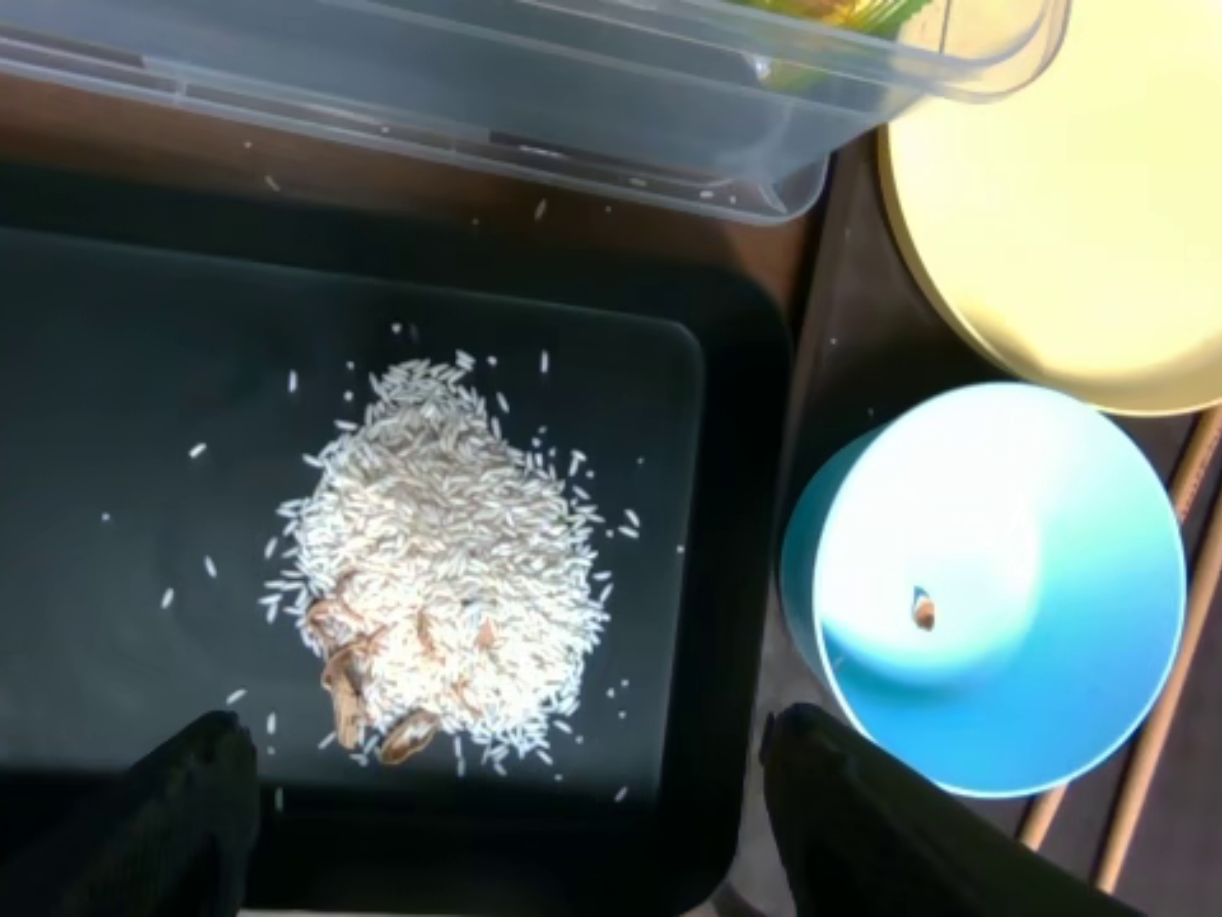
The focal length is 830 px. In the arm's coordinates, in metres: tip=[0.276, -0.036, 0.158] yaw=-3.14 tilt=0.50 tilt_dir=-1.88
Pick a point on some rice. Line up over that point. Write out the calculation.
Rice: at (441, 526)
Going straight down, the gripper lands at: (412, 582)
Offset right in the image: about 0.008 m
Offset up in the image: about 0.018 m
Image right, in the arm's axes = (cos(yaw), sin(yaw)) = (cos(-3.14), sin(-3.14)) = (-1.000, -0.002)
Image up, in the arm's axes = (-sin(yaw), cos(yaw)) = (0.002, -1.000)
Move = offset right * image right + offset up * image up = 0.008 * (-1.000, -0.002) + 0.018 * (0.002, -1.000) = (-0.008, -0.018) m
New position = tip + move = (0.276, -0.036) + (-0.008, -0.018) = (0.268, -0.054) m
Length of the move = sqrt((-0.008)^2 + (-0.018)^2) = 0.01970 m
Lined up before the move (within 0.02 m)? 0.01970 < 0.02, so yes
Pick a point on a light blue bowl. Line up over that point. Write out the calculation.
Light blue bowl: at (991, 513)
Going straight down, the gripper lands at: (412, 582)
Offset right in the image: about 0.194 m
Offset up in the image: about 0.022 m
Image right, in the arm's axes = (cos(yaw), sin(yaw)) = (cos(-3.14), sin(-3.14)) = (-1.000, -0.002)
Image up, in the arm's axes = (-sin(yaw), cos(yaw)) = (0.002, -1.000)
Move = offset right * image right + offset up * image up = 0.194 * (-1.000, -0.002) + 0.022 * (0.002, -1.000) = (-0.194, -0.022) m
New position = tip + move = (0.276, -0.036) + (-0.194, -0.022) = (0.082, -0.058) m
Length of the move = sqrt((-0.194)^2 + (-0.022)^2) = 0.195 m
Lined up before the move (within 0.02 m)? 0.195 >= 0.02, so no
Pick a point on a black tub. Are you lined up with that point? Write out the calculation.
Black tub: at (19, 327)
Going straight down, the gripper lands at: (412, 582)
Offset right in the image: about -0.116 m
Offset up in the image: about 0.075 m
Image right, in the arm's axes = (cos(yaw), sin(yaw)) = (cos(-3.14), sin(-3.14)) = (-1.000, -0.002)
Image up, in the arm's axes = (-sin(yaw), cos(yaw)) = (0.002, -1.000)
Move = offset right * image right + offset up * image up = -0.116 * (-1.000, -0.002) + 0.075 * (0.002, -1.000) = (0.116, -0.075) m
New position = tip + move = (0.276, -0.036) + (0.116, -0.075) = (0.392, -0.111) m
Length of the move = sqrt(0.116^2 + (-0.075)^2) = 0.138 m
Lined up (within 0.02 m)? 0.138 >= 0.02, so no
